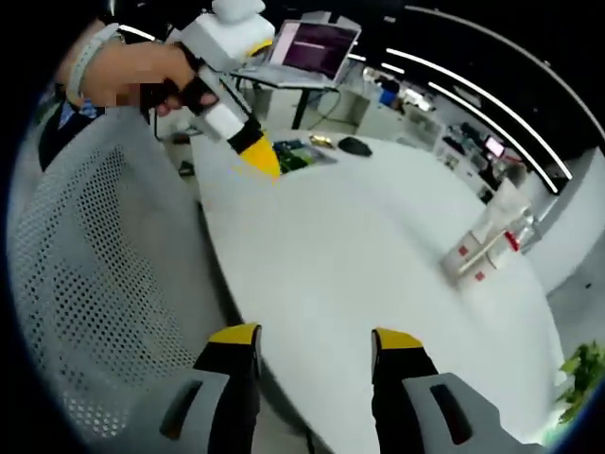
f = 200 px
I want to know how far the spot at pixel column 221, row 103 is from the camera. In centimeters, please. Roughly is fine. approximately 12 centimeters
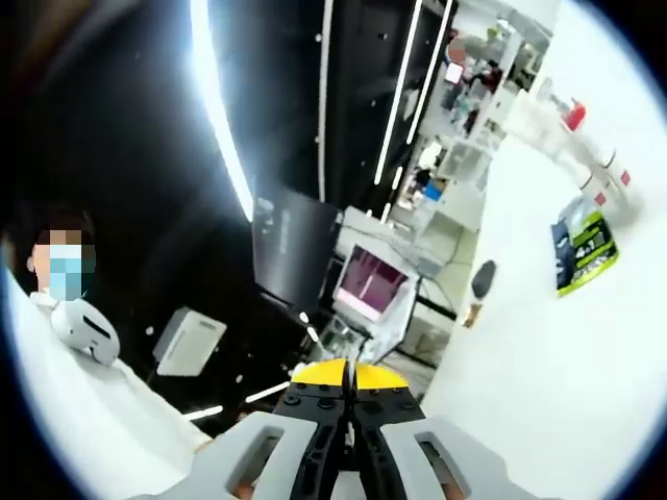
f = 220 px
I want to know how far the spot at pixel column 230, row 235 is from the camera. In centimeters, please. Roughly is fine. approximately 248 centimeters
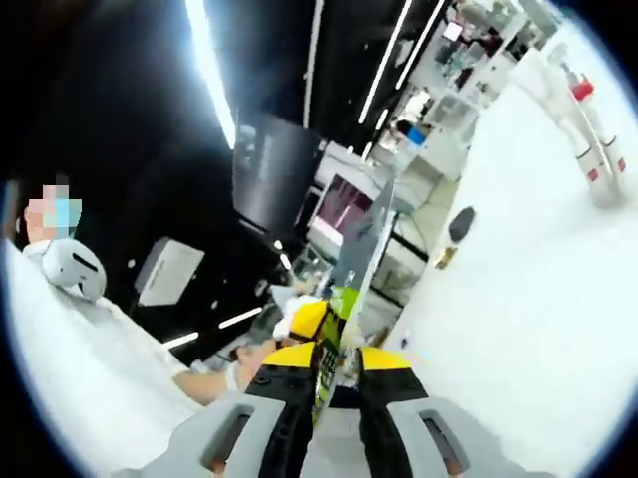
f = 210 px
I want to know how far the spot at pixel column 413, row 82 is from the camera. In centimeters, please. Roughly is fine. approximately 377 centimeters
